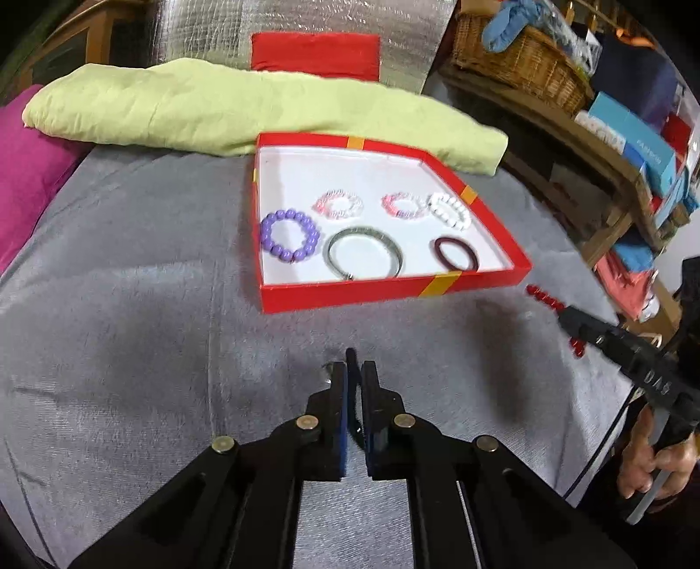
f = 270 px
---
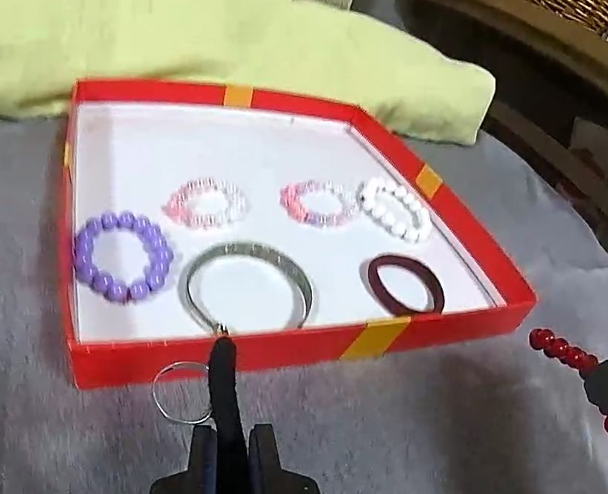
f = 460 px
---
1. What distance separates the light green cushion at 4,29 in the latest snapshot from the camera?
roughly 27.2 centimetres
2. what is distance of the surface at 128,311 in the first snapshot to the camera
roughly 14.8 centimetres
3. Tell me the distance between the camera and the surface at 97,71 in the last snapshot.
roughly 32.6 centimetres
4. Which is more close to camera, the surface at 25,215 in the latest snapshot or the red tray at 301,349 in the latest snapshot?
the red tray at 301,349 in the latest snapshot
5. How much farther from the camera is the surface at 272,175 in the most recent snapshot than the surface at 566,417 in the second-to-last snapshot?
15.0 centimetres
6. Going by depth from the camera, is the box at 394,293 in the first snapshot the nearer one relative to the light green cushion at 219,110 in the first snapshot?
yes
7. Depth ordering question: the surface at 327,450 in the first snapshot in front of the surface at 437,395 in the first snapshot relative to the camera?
yes
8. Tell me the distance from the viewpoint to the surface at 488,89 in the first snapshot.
roughly 53.8 centimetres
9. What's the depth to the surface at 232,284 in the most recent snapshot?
roughly 22.7 centimetres
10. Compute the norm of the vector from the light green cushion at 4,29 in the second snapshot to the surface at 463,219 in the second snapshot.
roughly 38.0 centimetres
